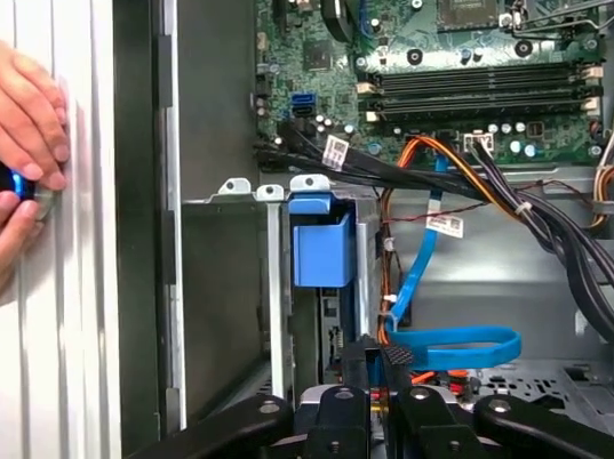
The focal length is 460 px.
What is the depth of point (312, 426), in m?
0.104
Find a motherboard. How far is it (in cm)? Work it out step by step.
Position in the image: (440, 24)
Edge pixels: (257, 38), (601, 38)
Size in pixels = 601 - 257 = 344 px
Physical size ~ 24.4 cm
Distance = focal length * physical size / size in pixels = 460 * 24.4 / 344 = 32.6 cm
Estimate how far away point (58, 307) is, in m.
0.400
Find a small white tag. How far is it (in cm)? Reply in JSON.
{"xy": [336, 150], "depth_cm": 26.4}
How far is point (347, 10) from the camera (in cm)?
28.9
